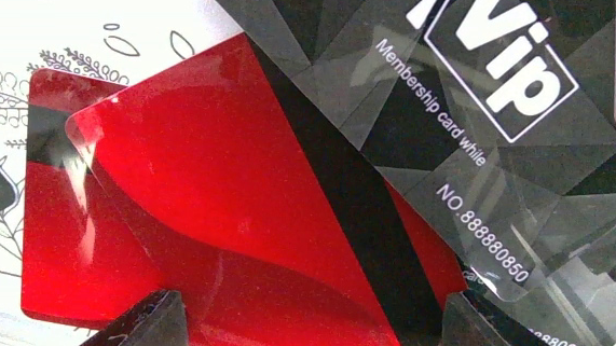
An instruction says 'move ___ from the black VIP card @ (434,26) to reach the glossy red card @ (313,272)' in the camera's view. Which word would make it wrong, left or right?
right

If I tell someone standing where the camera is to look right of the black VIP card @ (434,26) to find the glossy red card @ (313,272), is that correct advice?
no

